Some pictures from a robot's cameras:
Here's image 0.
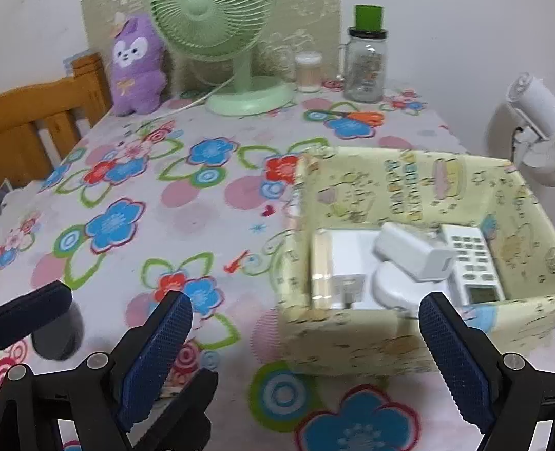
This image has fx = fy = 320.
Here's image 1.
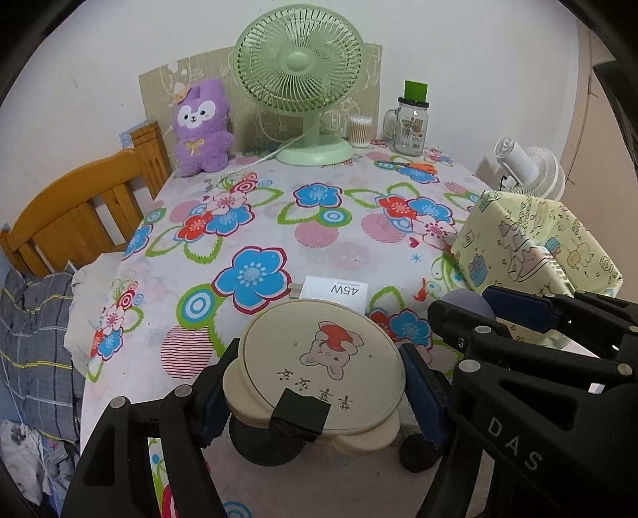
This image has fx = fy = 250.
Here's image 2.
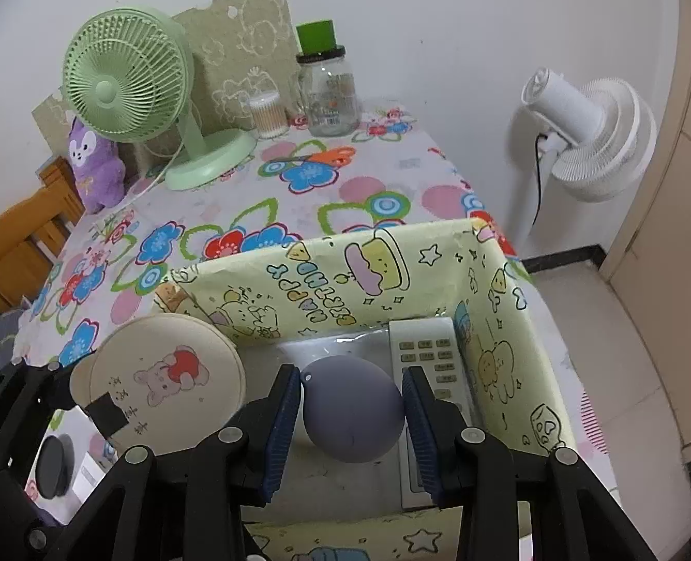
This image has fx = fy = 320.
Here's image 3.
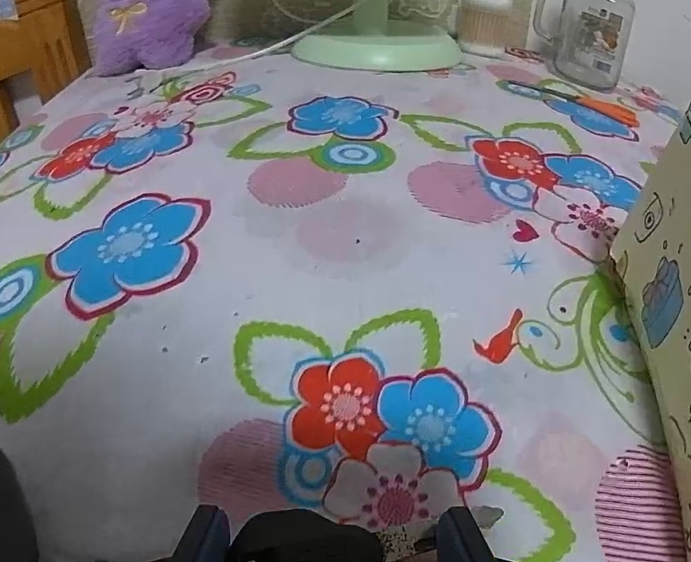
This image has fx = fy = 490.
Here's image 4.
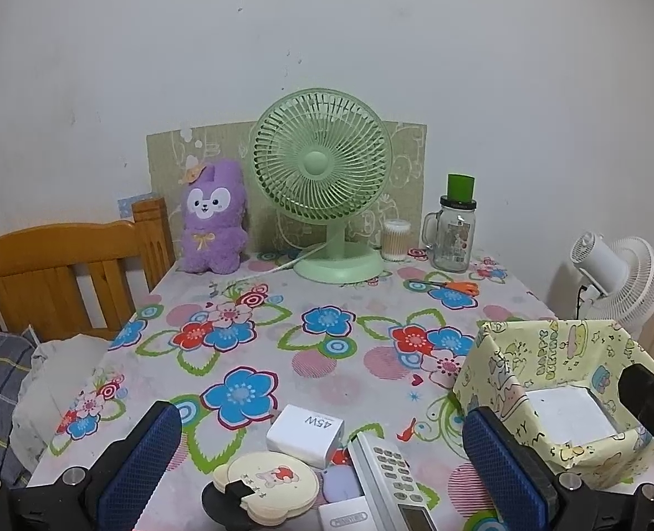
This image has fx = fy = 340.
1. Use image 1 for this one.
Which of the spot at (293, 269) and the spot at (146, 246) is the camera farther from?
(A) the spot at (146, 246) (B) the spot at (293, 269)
(A) the spot at (146, 246)
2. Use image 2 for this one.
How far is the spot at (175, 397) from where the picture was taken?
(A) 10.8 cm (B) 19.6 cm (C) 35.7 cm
(A) 10.8 cm
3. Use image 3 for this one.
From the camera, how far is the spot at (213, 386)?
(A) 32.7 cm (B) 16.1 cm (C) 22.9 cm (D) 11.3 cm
(B) 16.1 cm
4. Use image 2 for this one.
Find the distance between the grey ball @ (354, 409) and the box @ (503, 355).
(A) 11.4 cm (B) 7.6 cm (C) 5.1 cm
(B) 7.6 cm
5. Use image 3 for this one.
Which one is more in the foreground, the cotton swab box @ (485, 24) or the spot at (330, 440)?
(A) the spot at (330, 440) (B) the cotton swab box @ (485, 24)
(A) the spot at (330, 440)
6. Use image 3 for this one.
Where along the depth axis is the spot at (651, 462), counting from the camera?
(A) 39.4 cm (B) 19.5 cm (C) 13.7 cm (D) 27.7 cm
(C) 13.7 cm
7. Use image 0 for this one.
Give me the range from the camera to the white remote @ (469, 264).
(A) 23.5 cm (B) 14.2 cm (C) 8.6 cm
(A) 23.5 cm
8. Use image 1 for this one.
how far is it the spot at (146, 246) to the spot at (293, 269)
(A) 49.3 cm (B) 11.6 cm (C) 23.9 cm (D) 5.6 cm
(C) 23.9 cm
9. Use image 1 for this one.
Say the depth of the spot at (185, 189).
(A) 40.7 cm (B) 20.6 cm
(A) 40.7 cm
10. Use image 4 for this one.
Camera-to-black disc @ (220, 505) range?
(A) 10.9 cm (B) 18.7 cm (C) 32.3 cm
(B) 18.7 cm
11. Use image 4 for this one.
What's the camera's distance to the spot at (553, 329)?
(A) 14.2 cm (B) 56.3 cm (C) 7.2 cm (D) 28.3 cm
(D) 28.3 cm
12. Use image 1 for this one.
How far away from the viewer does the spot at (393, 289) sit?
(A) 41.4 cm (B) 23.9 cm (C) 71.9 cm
(B) 23.9 cm
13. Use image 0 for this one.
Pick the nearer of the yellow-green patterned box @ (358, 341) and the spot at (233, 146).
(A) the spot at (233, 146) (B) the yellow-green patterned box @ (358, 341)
(B) the yellow-green patterned box @ (358, 341)
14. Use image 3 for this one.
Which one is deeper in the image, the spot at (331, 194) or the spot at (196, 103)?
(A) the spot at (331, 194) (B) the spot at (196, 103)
(B) the spot at (196, 103)
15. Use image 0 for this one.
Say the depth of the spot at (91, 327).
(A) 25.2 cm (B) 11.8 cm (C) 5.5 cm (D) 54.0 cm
(A) 25.2 cm
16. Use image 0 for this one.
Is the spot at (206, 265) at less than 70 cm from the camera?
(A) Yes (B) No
(A) Yes
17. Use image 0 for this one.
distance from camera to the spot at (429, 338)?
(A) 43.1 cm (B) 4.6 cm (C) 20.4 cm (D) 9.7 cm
(D) 9.7 cm
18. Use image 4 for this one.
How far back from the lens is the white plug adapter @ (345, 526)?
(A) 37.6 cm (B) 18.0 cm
(B) 18.0 cm
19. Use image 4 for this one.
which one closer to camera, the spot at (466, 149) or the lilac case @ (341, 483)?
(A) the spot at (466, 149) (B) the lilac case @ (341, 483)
(B) the lilac case @ (341, 483)
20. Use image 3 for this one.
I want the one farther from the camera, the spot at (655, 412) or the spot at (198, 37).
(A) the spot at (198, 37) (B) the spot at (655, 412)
(A) the spot at (198, 37)
